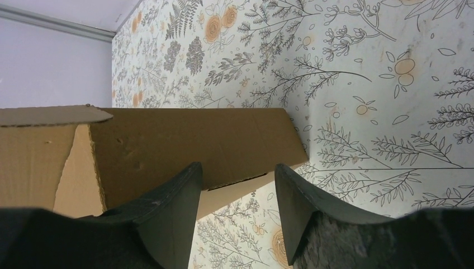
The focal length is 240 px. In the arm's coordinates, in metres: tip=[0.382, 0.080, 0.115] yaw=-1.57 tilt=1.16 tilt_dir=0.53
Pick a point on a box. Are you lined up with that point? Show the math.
Box: pixel (88, 155)
Where the gripper would land if lowered straight down: (330, 159)
Gap right in the picture ~ -0.028 m
Gap up in the picture ~ 0.009 m
Picture right, in the arm's axes = (cos(yaw), sin(yaw)) = (cos(-1.57), sin(-1.57)) = (0.001, -1.000)
Picture up, in the arm's axes = (-sin(yaw), cos(yaw)) = (1.000, 0.001)
Move = gap right * picture right + gap up * picture up = -0.028 * (0.001, -1.000) + 0.009 * (1.000, 0.001) = (0.009, 0.028) m
Target = tip + move = (0.382, 0.080) + (0.009, 0.028) = (0.391, 0.108) m
Distance to move = sqrt(0.009**2 + 0.028**2) = 0.029 m
Lined up (within 0.02 m)? 0.029 >= 0.02, so no
